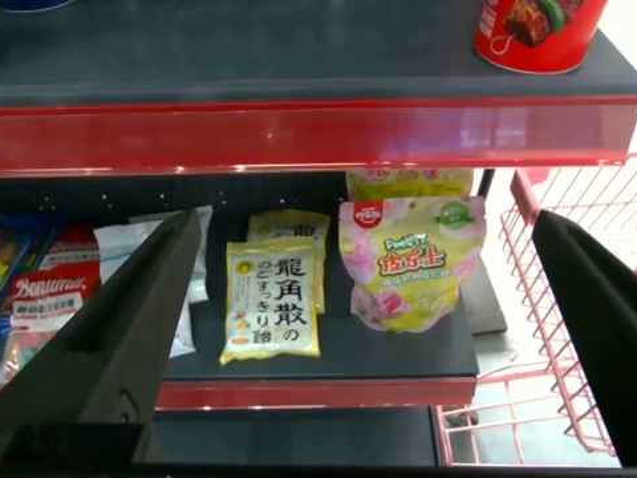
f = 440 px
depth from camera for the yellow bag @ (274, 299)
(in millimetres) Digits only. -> 640
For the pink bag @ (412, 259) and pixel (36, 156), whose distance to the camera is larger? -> pink bag @ (412, 259)
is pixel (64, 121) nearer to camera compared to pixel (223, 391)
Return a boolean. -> true
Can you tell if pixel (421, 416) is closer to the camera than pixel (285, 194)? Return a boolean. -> false
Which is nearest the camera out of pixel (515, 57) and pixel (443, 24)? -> pixel (515, 57)
